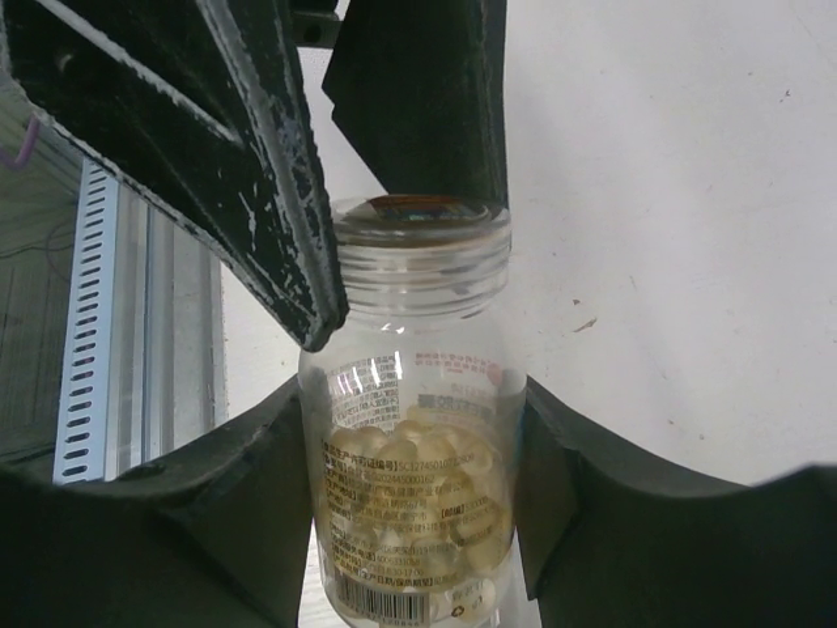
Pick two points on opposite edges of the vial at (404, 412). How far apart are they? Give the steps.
Actual size ≈ 4.7 cm
Endpoints: (304, 412), (521, 412)
Size in the image = 521 - 304 = 217 px
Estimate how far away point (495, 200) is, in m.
0.117
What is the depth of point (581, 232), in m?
0.329
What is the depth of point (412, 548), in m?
0.105
